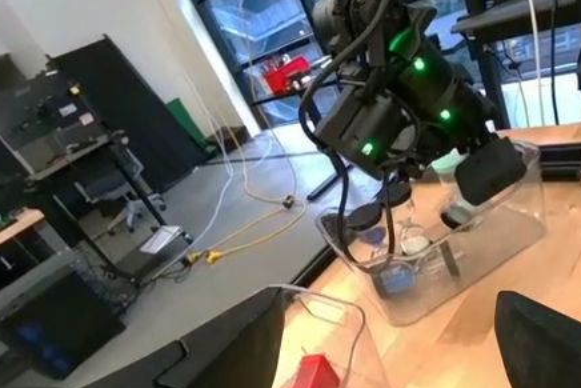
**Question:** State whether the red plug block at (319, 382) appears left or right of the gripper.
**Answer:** Left.

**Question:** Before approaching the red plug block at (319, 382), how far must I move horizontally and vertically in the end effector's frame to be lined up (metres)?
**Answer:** 0.039 m to the left / 0.226 m down.

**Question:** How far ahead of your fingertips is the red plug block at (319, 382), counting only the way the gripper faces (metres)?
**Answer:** Roughly 0.250 m.

